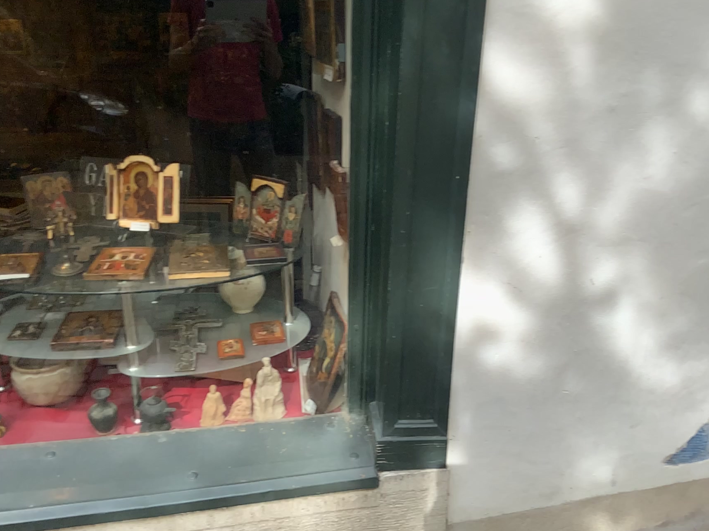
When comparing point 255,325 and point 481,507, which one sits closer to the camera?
point 481,507

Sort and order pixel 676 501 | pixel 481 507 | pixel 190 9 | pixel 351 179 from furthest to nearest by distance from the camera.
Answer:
pixel 676 501 → pixel 481 507 → pixel 351 179 → pixel 190 9

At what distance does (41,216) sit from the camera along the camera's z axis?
5.93 feet

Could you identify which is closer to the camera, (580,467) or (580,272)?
(580,272)

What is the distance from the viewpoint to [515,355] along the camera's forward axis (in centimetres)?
152

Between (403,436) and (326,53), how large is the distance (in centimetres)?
89

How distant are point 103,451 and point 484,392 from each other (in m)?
0.90

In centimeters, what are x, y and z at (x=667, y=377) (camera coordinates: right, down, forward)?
(78, 28, 165)

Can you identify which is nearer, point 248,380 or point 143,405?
point 143,405

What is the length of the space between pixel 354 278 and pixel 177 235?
0.49 metres

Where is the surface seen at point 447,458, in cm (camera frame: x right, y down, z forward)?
(22, 46, 157)

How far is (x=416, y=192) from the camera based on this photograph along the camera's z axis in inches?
52.4

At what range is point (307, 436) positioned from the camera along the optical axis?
163 cm

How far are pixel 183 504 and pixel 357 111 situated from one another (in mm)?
956

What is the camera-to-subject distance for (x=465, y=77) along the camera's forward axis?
1251mm

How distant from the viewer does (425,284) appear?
4.61 ft

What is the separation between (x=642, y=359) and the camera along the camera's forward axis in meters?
1.61

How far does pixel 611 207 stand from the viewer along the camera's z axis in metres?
1.43

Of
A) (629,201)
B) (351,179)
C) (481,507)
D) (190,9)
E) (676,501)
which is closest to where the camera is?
(190,9)

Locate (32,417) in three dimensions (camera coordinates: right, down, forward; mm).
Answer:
(-821, 389, 1676)

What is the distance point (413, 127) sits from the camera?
1.28 m

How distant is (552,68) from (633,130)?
23 centimetres

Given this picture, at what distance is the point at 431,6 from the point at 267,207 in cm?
81
